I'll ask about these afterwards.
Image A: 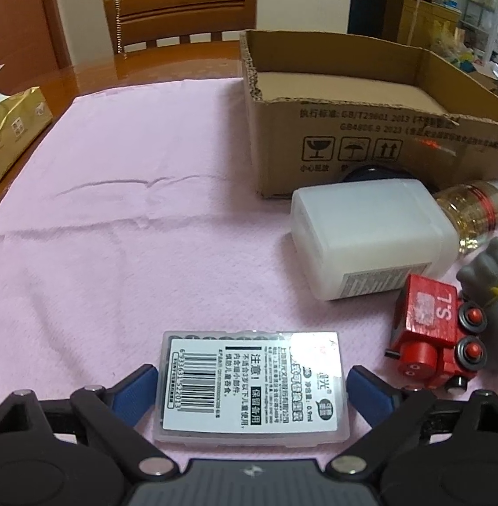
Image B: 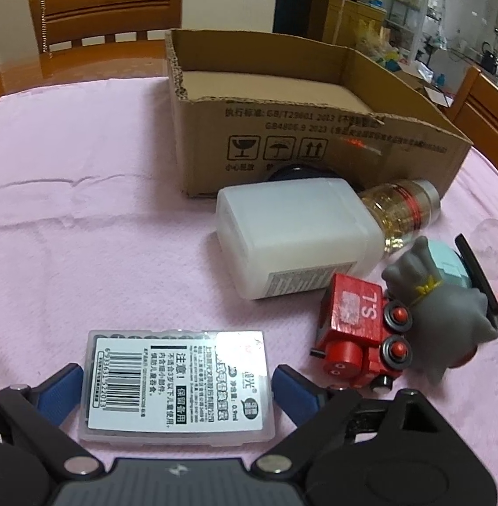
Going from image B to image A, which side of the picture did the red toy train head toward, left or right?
right
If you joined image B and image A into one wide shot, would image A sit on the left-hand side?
yes
